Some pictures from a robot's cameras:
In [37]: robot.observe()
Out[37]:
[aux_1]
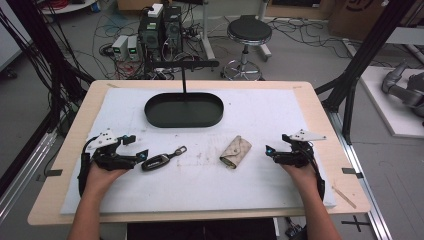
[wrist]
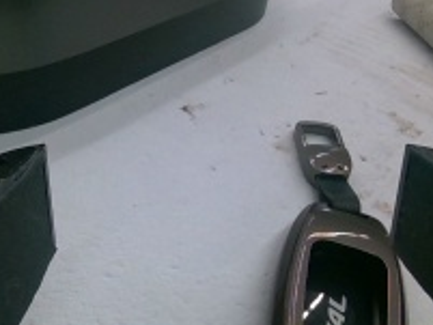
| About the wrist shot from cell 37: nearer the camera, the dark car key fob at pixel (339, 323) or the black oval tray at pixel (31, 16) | dark car key fob |
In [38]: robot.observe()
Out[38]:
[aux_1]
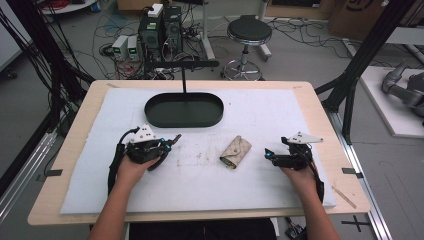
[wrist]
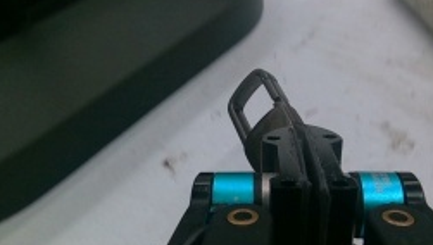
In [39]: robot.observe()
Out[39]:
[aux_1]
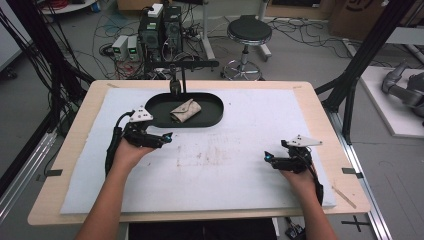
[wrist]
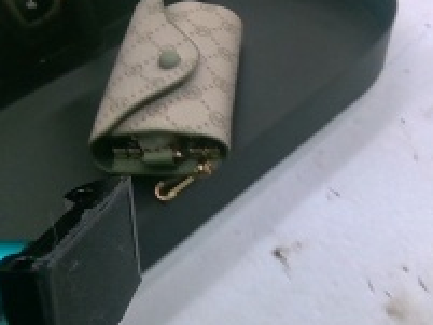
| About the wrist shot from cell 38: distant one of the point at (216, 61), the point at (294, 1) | point at (294, 1) |
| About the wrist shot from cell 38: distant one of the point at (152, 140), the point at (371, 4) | point at (371, 4) |
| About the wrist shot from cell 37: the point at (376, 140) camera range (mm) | 240 |
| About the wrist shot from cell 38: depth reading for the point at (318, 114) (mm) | 200 |
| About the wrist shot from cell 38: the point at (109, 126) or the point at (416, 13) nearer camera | point at (109, 126) |
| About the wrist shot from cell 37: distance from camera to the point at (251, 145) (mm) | 221 |
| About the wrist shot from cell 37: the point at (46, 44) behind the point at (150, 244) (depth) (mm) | 90 |
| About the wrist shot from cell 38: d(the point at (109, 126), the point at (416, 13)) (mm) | 212 |
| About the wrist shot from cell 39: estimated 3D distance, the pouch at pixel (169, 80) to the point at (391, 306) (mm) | 134 |
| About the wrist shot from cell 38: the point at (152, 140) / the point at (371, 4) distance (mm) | 194 |
